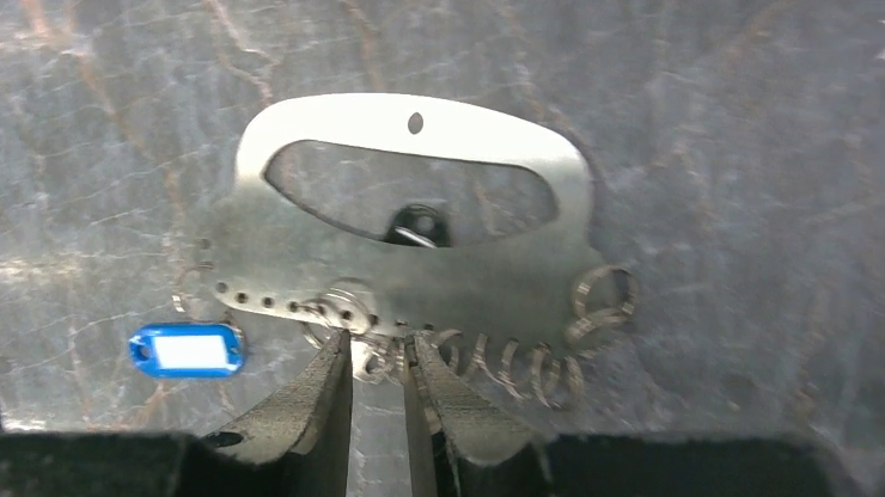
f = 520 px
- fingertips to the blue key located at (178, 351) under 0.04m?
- No.
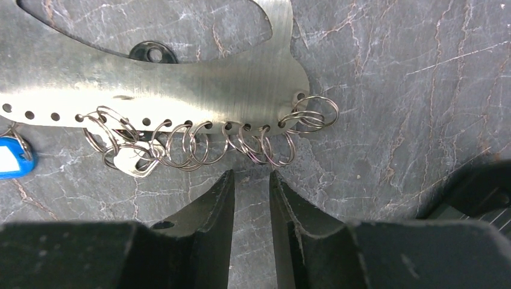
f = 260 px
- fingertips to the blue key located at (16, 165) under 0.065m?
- No.
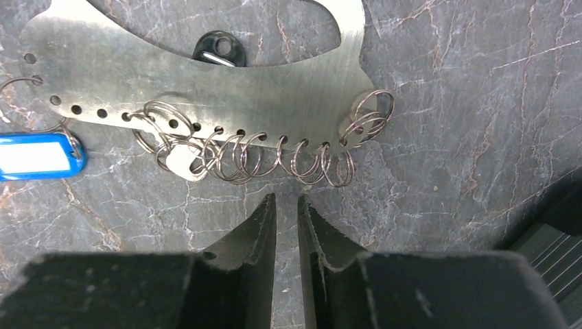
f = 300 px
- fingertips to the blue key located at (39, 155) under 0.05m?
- No.
